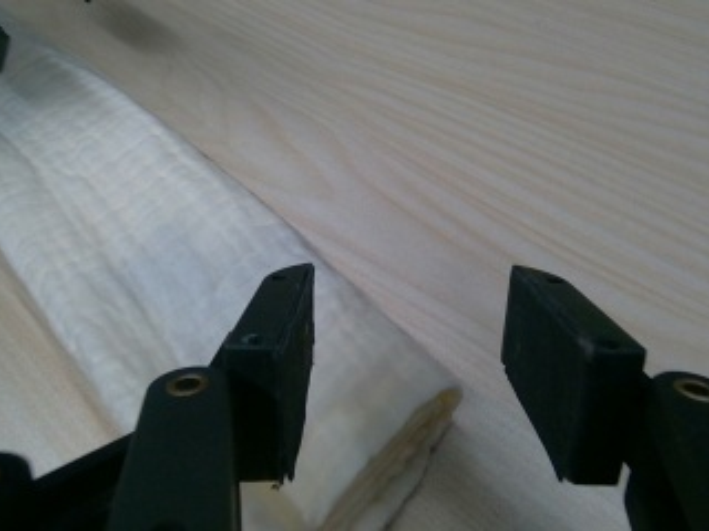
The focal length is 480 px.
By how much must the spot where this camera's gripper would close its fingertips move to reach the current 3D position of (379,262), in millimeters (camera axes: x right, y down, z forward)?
(-2, -8, 54)

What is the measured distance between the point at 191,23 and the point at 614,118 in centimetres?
21.4

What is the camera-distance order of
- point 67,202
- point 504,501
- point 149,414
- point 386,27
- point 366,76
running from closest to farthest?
point 149,414, point 504,501, point 67,202, point 366,76, point 386,27

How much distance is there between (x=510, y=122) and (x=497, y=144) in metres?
0.015

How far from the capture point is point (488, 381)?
142 mm

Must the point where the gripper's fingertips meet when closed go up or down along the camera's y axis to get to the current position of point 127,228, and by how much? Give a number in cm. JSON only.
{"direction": "up", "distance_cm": 1.9}

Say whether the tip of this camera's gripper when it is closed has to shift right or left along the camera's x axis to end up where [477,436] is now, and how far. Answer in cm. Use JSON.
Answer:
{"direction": "right", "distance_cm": 2.4}

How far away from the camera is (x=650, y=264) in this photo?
160mm

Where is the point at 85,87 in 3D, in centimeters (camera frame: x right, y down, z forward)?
(-11.6, -7.7, 20.9)

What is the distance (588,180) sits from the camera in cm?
18.1

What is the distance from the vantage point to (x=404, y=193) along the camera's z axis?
183 millimetres

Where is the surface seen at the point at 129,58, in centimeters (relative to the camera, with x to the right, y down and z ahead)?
(-11.2, -10.4, 24.2)

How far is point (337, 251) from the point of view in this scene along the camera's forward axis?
0.559 ft

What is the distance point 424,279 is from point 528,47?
0.141m

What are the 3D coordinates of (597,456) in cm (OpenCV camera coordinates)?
(3.6, 2.9, 7.1)

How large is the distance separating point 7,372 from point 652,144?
24.6 cm

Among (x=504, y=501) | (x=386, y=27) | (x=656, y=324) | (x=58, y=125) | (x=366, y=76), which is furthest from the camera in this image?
(x=386, y=27)

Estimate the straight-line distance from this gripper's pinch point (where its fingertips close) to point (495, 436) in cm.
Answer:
5.4

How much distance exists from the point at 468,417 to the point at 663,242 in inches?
3.72

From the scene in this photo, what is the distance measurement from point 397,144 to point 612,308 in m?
0.101

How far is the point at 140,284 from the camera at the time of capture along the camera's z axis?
15.4cm

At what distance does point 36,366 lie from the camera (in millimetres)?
154

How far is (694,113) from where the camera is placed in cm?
19.6

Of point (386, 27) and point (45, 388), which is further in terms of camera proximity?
point (386, 27)

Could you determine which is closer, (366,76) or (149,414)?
(149,414)

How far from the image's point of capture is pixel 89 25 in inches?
10.28
